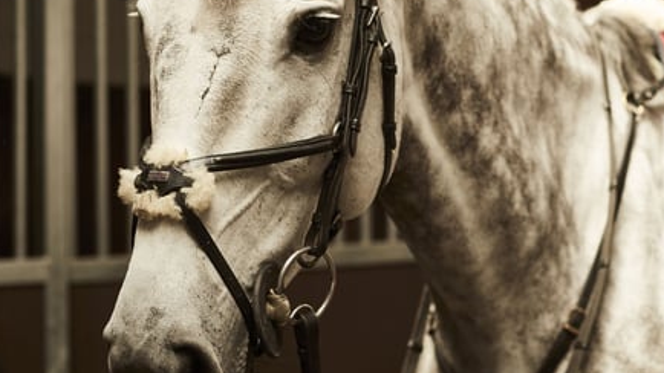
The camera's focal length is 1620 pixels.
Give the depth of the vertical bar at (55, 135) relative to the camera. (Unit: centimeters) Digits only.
266.4
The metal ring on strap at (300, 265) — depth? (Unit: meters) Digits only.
1.797
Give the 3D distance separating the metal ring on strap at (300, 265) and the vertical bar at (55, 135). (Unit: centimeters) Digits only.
98.7
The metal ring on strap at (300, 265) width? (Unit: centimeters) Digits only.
7.5
